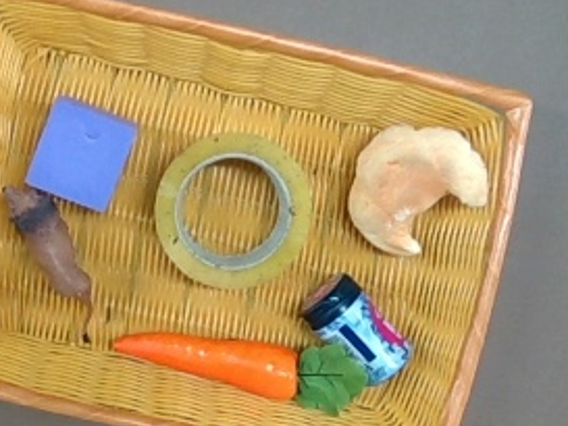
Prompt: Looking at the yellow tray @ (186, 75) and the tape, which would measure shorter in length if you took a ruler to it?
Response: The tape

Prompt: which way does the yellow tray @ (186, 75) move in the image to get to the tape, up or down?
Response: Down

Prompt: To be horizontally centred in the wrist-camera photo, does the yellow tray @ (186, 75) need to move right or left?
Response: Right

